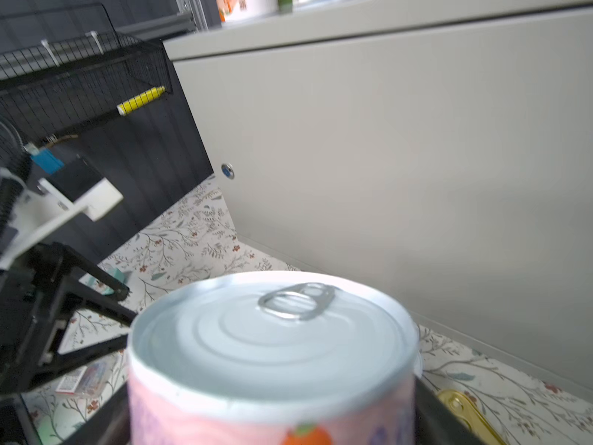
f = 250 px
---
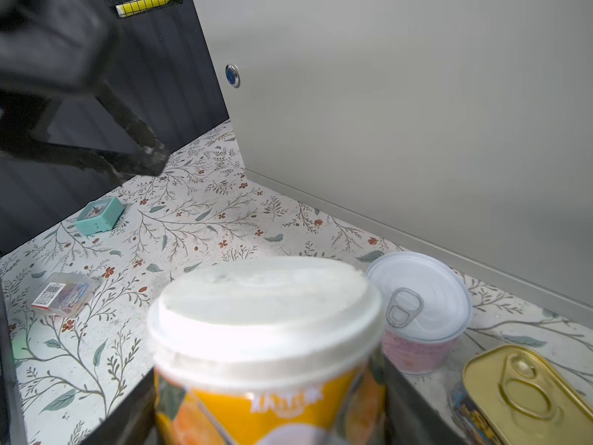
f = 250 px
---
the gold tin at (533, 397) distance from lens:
16.4 cm
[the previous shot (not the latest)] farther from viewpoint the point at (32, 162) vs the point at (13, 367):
The point at (32, 162)
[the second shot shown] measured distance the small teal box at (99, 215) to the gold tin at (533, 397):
55.5 cm
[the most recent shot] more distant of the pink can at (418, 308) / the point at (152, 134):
The pink can at (418, 308)
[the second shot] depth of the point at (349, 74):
23.0 cm
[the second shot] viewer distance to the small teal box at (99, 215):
40.9 cm
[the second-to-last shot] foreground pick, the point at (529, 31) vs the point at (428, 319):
The point at (529, 31)
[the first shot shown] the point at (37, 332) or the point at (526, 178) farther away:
The point at (526, 178)
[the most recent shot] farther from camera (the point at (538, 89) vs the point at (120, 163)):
The point at (538, 89)
